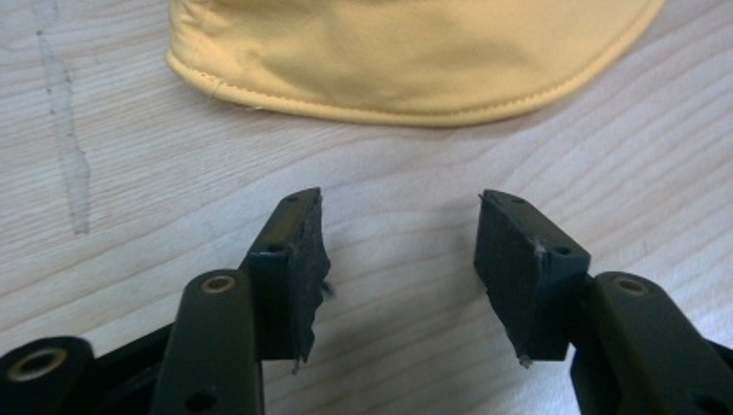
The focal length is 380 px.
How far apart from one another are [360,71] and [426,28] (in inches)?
0.87

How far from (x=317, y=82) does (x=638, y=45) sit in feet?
0.371

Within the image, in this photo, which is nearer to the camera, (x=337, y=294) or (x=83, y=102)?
(x=337, y=294)

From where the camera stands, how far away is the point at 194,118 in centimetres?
13.3

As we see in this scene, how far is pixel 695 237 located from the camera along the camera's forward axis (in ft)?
0.355

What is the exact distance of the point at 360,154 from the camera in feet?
0.407

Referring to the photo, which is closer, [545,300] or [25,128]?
[545,300]

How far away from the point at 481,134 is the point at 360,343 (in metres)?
0.076

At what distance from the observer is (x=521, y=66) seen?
11.3 cm

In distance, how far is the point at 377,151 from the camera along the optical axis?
124 mm

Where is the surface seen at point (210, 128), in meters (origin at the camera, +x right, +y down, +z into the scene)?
(-0.055, -0.028, 0.131)

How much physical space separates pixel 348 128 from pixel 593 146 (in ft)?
0.262

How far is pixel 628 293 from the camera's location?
0.212 ft

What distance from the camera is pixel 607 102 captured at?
12.4 cm

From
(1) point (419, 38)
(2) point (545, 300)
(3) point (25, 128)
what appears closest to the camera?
(2) point (545, 300)

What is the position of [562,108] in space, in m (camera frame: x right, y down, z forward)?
(0.065, -0.033, 0.125)

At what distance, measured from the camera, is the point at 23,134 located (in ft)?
0.445

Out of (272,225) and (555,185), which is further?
(555,185)

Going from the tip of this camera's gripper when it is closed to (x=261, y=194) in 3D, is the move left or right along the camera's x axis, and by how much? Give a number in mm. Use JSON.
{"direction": "left", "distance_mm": 43}

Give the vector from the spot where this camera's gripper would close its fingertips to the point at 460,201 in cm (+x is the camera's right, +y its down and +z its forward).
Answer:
(2.0, -0.9, 0.3)

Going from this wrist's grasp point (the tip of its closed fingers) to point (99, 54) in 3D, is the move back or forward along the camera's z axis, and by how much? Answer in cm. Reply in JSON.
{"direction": "forward", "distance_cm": 3.2}

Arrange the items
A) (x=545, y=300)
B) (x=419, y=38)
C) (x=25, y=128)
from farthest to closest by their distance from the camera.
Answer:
(x=25, y=128) > (x=419, y=38) > (x=545, y=300)

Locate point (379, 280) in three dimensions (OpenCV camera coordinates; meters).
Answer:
(0.004, 0.021, 0.110)

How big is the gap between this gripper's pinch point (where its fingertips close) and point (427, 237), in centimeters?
0.9

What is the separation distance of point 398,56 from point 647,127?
0.278 ft

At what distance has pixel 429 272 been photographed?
11.0 centimetres
